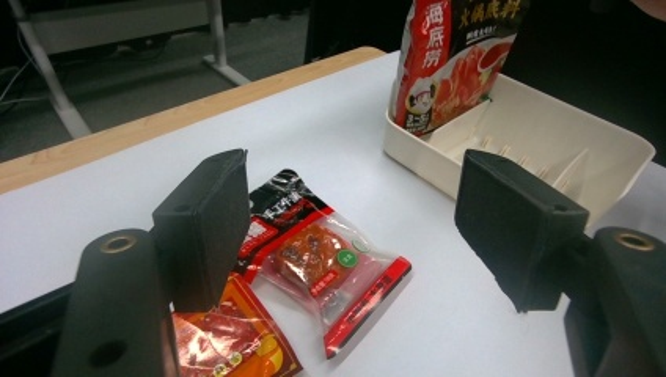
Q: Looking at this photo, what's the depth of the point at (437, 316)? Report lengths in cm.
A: 27.2 cm.
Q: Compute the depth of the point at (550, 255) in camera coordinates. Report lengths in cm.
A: 7.3 cm.
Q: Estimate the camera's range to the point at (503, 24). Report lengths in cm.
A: 35.5 cm.
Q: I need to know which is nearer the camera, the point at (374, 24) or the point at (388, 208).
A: The point at (388, 208).
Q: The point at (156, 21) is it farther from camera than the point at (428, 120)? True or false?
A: True.
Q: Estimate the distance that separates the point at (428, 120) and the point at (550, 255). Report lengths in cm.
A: 32.1 cm.
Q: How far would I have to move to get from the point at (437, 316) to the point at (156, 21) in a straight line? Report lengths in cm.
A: 179.8 cm.
